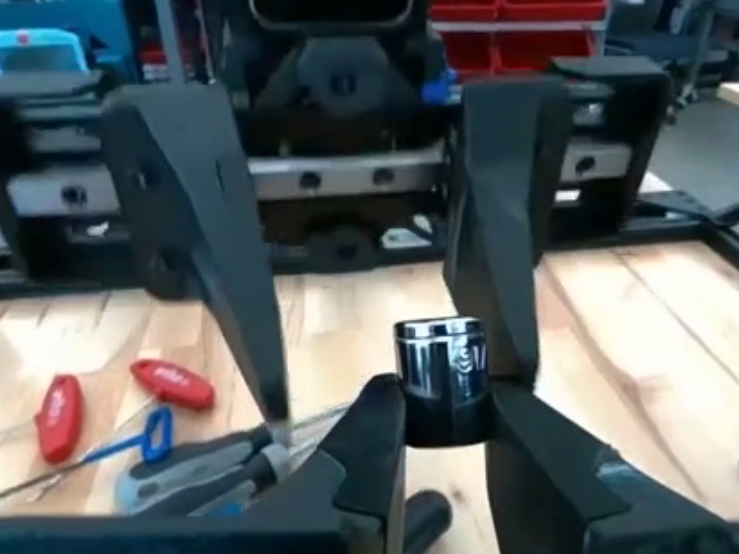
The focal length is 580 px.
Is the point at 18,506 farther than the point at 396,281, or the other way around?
the point at 396,281

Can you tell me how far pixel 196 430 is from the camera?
38.7cm

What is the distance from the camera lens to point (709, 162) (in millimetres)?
2873

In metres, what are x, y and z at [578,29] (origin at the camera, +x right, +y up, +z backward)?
(1.168, 1.380, -3.242)

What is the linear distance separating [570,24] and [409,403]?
357.6 centimetres

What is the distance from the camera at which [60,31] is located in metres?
2.013

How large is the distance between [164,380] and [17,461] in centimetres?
9.9

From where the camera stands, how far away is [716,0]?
3.194m

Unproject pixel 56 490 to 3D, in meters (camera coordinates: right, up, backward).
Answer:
(-0.187, -0.128, -0.348)

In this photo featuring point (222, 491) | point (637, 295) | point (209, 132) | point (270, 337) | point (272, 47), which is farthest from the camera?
point (637, 295)

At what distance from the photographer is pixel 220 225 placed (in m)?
0.115

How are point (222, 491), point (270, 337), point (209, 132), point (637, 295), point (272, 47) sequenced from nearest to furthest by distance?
point (270, 337) < point (209, 132) < point (272, 47) < point (222, 491) < point (637, 295)

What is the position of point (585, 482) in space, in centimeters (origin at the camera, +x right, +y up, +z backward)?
(2.5, -2.3, -6.4)

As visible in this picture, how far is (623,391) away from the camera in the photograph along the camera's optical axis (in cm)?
40.0

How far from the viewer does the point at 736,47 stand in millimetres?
3312

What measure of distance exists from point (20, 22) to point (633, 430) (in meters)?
2.329

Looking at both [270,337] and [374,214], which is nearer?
[270,337]

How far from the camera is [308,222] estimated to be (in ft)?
0.571

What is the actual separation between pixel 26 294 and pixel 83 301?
0.181 ft

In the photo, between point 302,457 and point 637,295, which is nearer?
point 302,457

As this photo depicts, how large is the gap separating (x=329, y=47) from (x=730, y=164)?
3279 mm

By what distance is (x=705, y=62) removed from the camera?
11.439 feet

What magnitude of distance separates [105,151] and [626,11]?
3809 millimetres
